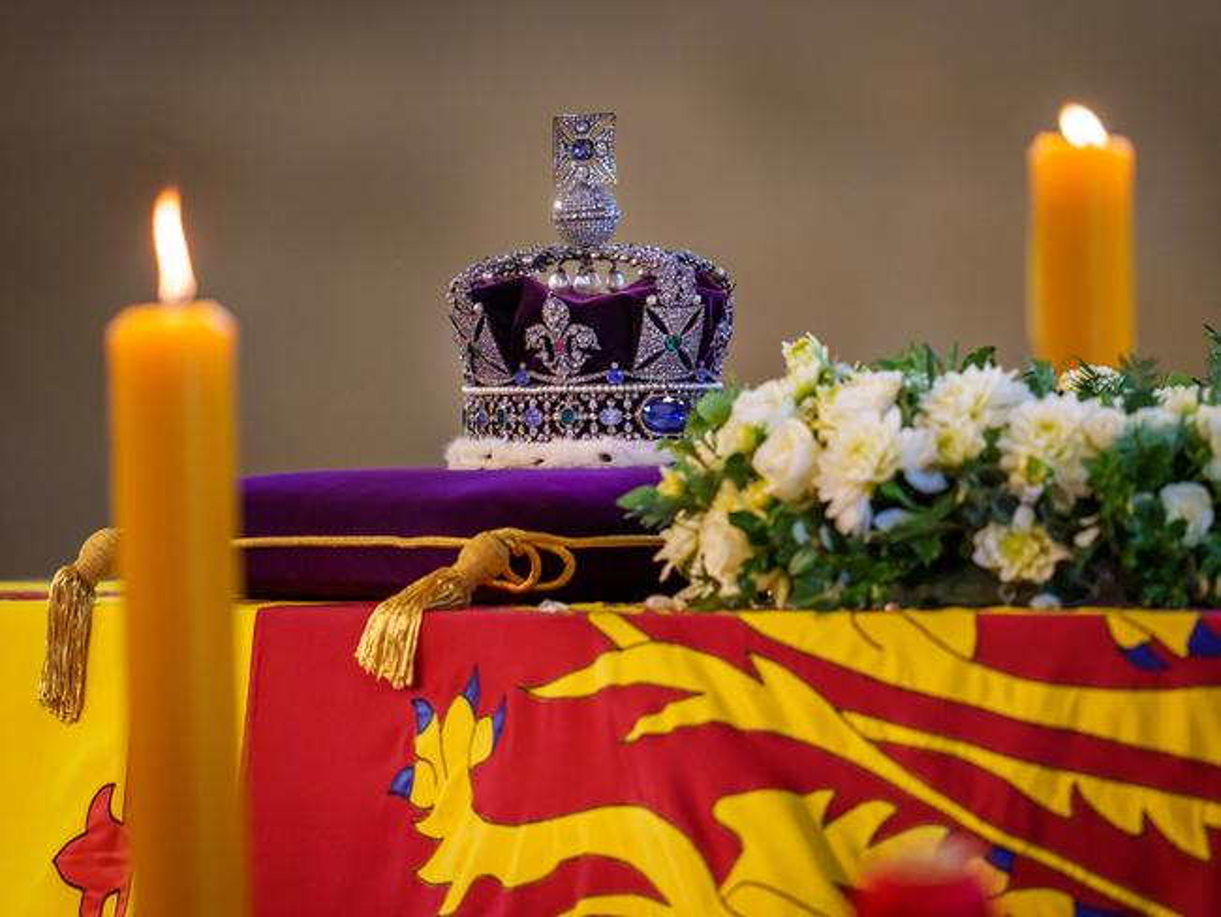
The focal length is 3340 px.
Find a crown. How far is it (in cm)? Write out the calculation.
Position in the image: (585, 327)
Edge pixels: (551, 463), (611, 117)
Apparent span = sqrt((611 - 551)^2 + (463 - 117)^2) = 351 px
Real span ≈ 33.9 cm
Depth = focal length * real span / apparent span = 3340 * 33.9 / 351 = 322.6 cm
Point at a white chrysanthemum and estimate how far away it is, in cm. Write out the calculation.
Position in the image: (863, 465)
Edge pixels: (829, 517), (898, 412)
Apparent span = sqrt((898 - 829)^2 + (517 - 412)^2) = 126 px
Real span ≈ 9.5 cm
Depth = focal length * real span / apparent span = 3340 * 9.5 / 126 = 251.8 cm
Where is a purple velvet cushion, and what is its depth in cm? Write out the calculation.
Position in the image: (438, 517)
Edge pixels: (247, 532), (637, 525)
Apparent span = sqrt((637 - 247)^2 + (532 - 525)^2) = 390 px
Real span ≈ 34.4 cm
Depth = focal length * real span / apparent span = 3340 * 34.4 / 390 = 294.6 cm
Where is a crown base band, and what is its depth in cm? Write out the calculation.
Position in the image: (579, 412)
Edge pixels: (463, 414), (718, 389)
Apparent span = sqrt((718 - 463)^2 + (414 - 389)^2) = 256 px
Real span ≈ 24.6 cm
Depth = focal length * real span / apparent span = 3340 * 24.6 / 256 = 321.0 cm
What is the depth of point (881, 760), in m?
2.52
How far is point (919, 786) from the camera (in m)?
2.51
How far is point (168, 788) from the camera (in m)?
1.74
